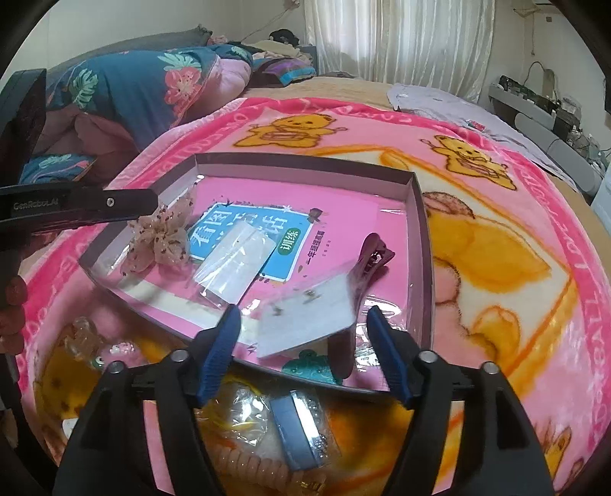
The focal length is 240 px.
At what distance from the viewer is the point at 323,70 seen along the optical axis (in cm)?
195.2

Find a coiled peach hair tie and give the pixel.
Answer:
(248,469)

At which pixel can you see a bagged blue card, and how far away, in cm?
(302, 431), 8.7 cm

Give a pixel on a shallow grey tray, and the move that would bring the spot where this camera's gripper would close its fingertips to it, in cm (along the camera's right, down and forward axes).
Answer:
(422, 229), offset (9.7, -5.4, 4.6)

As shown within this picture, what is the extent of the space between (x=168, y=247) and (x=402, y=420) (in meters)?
0.221

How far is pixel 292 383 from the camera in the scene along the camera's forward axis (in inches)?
4.00

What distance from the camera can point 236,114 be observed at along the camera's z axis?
503 millimetres

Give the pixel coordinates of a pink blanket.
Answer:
(535,214)

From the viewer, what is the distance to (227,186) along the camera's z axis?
28.9 centimetres

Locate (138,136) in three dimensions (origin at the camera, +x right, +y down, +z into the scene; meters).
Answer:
(-0.345, -0.240, 0.359)

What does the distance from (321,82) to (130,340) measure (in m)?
1.358

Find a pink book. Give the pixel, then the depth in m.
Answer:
[344,218], 0.232 m

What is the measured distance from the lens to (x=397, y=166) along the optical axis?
12.38 inches

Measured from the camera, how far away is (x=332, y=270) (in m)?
0.185

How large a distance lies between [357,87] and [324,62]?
1564 mm

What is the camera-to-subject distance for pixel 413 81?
1.767 meters

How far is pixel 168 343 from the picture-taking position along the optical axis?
14.3 centimetres

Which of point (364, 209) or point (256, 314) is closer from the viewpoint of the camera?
point (256, 314)

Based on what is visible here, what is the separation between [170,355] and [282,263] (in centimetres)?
12.9

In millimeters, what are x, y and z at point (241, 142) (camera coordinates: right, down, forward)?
(-117, -207, 400)

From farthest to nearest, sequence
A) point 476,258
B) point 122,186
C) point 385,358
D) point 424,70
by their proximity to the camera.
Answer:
point 424,70 → point 122,186 → point 476,258 → point 385,358

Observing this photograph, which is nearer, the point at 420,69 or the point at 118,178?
the point at 118,178
